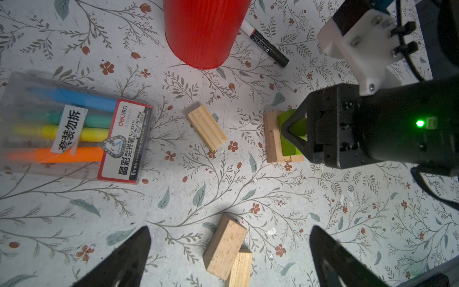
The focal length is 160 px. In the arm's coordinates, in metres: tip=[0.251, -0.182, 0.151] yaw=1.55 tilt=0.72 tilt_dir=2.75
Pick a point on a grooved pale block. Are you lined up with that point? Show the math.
Grooved pale block: at (207, 127)
Where the gripper would land if lowered straight down: (197, 203)
Gap right in the picture ~ 0.009 m
Gap up in the picture ~ 0.097 m
Picture right, in the arm's axes = (cos(yaw), sin(yaw)) = (cos(1.55), sin(1.55)) = (0.021, 1.000)
Picture up, in the arm's axes = (-sin(yaw), cos(yaw)) = (-1.000, 0.021)
Move = gap right * picture right + gap up * picture up = 0.009 * (0.021, 1.000) + 0.097 * (-1.000, 0.021) = (-0.097, 0.011) m
Target = tip + move = (0.251, -0.182) + (-0.097, 0.011) = (0.154, -0.171) m
Length of the move = sqrt((-0.097)**2 + 0.011**2) = 0.098 m
Lined up (within 0.02 m)? 0.098 >= 0.02, so no
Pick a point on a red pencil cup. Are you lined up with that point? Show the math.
Red pencil cup: at (203, 32)
Where the gripper would land if lowered straight down: (197, 203)
Gap right in the picture ~ -0.008 m (measured in the arm's xy plane; from this camera angle, the point appears right of the landing spot)
Gap up in the picture ~ 0.188 m
Picture right, in the arm's axes = (cos(yaw), sin(yaw)) = (cos(1.55), sin(1.55)) = (0.021, 1.000)
Picture up, in the arm's axes = (-sin(yaw), cos(yaw)) = (-1.000, 0.021)
Move = gap right * picture right + gap up * picture up = -0.008 * (0.021, 1.000) + 0.188 * (-1.000, 0.021) = (-0.188, -0.004) m
Target = tip + move = (0.251, -0.182) + (-0.188, -0.004) = (0.063, -0.186) m
Length of the move = sqrt((-0.188)**2 + (-0.004)**2) = 0.188 m
Lined up (within 0.02 m)? 0.188 >= 0.02, so no
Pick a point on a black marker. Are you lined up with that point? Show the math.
Black marker: at (265, 44)
Where the gripper would land if lowered straight down: (197, 203)
Gap right in the picture ~ 0.109 m
Gap up in the picture ~ 0.246 m
Picture right, in the arm's axes = (cos(yaw), sin(yaw)) = (cos(1.55), sin(1.55)) = (0.021, 1.000)
Picture up, in the arm's axes = (-sin(yaw), cos(yaw)) = (-1.000, 0.021)
Move = gap right * picture right + gap up * picture up = 0.109 * (0.021, 1.000) + 0.246 * (-1.000, 0.021) = (-0.244, 0.114) m
Target = tip + move = (0.251, -0.182) + (-0.244, 0.114) = (0.007, -0.068) m
Length of the move = sqrt((-0.244)**2 + 0.114**2) = 0.269 m
Lined up (within 0.02 m)? 0.269 >= 0.02, so no
